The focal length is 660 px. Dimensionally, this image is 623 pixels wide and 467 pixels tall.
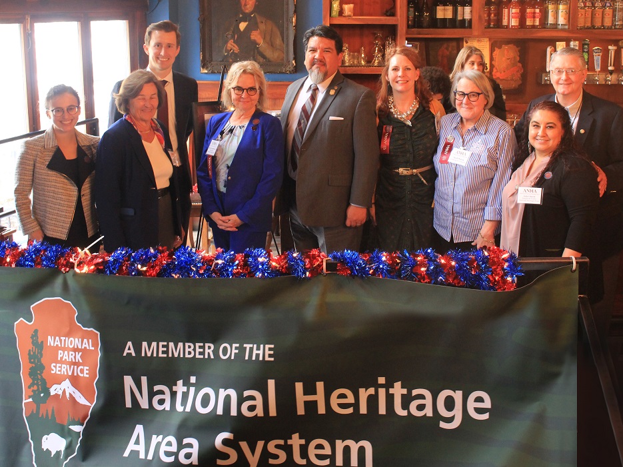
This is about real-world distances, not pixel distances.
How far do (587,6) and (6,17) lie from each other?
539 centimetres

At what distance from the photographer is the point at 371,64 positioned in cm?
592

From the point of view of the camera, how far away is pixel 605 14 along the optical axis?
5.74m

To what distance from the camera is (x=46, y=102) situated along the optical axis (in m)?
2.98

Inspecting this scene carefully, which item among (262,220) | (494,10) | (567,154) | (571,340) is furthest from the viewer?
(494,10)

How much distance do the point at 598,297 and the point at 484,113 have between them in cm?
97

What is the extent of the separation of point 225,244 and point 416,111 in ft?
3.85

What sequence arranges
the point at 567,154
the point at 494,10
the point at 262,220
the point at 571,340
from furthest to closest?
the point at 494,10 → the point at 262,220 → the point at 567,154 → the point at 571,340

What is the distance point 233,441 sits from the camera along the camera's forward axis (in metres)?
1.65

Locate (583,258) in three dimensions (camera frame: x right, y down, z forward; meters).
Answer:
(0.66, 0.06, 1.62)

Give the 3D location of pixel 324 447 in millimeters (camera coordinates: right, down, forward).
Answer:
(33, 531, 1641)

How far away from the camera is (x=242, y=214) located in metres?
3.23

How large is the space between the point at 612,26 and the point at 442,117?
3.45 metres

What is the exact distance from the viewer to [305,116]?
132 inches

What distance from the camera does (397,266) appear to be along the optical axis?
5.42ft

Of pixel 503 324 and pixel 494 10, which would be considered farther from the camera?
pixel 494 10

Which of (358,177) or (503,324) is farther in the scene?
(358,177)

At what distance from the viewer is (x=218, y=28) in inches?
249

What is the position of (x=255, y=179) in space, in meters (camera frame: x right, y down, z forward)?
(-0.27, -0.26, 3.24)

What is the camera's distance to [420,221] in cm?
323

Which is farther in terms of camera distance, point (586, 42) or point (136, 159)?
point (586, 42)

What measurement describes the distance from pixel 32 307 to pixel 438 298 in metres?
1.04

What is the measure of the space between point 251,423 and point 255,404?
5 centimetres
